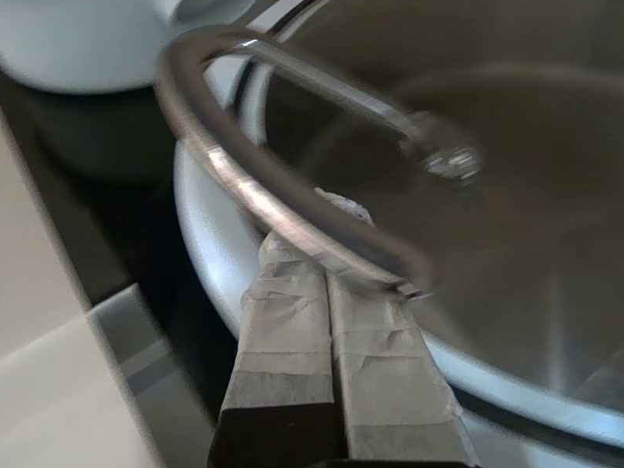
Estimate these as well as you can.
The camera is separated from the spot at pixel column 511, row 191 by 31.6 cm.
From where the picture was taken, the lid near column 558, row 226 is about 29.9 cm away.
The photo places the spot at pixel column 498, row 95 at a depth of 33.8 cm.
